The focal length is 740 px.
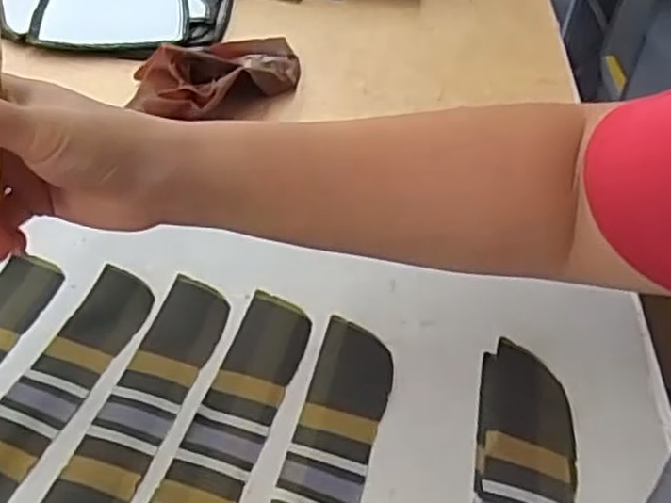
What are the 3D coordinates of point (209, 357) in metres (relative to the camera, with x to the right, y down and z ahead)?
(-0.066, 0.054, 0.382)

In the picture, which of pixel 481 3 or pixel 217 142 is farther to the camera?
pixel 481 3

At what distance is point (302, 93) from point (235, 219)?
331 mm

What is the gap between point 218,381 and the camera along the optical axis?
0.37m

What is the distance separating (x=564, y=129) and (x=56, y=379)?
271 millimetres

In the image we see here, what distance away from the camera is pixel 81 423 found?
0.34 meters

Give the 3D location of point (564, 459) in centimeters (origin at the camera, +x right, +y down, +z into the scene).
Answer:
(9.6, 8.9, 35.5)

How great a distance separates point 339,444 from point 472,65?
0.49 meters

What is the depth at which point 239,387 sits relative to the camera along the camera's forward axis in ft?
1.21

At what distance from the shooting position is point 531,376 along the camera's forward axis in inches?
15.41

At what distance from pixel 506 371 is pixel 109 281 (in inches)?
8.42

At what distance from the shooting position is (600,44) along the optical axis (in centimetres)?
197.0

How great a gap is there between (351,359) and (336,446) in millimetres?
52

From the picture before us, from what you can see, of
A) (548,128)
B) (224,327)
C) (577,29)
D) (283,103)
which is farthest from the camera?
(577,29)

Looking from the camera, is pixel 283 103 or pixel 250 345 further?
pixel 283 103

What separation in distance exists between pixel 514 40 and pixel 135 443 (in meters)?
0.60

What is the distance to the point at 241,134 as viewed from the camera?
1.062ft

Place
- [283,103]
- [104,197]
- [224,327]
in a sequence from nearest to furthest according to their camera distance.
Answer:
[104,197] → [224,327] → [283,103]

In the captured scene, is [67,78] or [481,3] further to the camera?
[481,3]

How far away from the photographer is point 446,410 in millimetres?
377

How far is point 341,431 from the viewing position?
35.7 centimetres

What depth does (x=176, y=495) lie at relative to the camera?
317 mm

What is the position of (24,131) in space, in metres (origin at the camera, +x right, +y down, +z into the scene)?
(-0.119, -0.046, 0.266)
